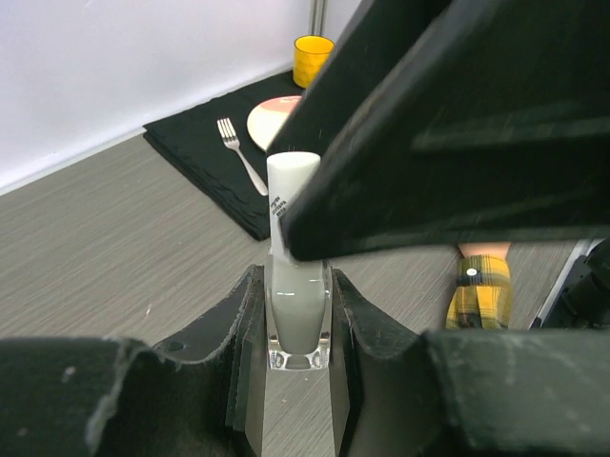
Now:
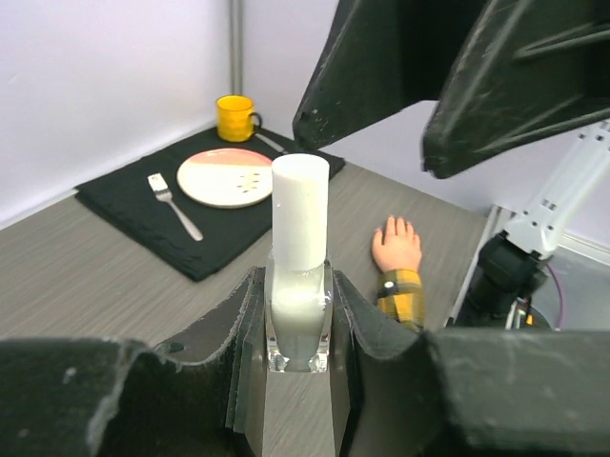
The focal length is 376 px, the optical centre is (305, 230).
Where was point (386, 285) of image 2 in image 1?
[468, 272]
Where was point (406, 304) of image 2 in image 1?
[490, 297]
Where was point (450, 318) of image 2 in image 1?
[537, 319]
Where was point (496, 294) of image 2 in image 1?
[601, 301]
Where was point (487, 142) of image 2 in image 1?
moved
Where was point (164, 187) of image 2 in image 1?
[232, 133]
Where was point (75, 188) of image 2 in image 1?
[144, 127]
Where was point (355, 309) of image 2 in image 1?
on the gripper
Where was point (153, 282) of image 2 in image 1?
[215, 235]
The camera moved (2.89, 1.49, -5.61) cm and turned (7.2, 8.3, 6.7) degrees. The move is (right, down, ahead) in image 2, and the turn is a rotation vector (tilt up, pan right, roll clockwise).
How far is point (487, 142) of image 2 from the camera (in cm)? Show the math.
Same point in image 1: it moved, so can't triangulate
Depth by eye ~ 9.8 cm
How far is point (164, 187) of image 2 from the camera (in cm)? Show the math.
Same point in image 1: (232, 133)
Lens distortion: small
With the camera's turn undone = (232, 133) rotated by (-7.2, -8.3, -6.7) degrees = (167, 192)
Shift in y = 192 - 187 = 5 px, too small to triangulate
Depth by eye ~ 73.2 cm
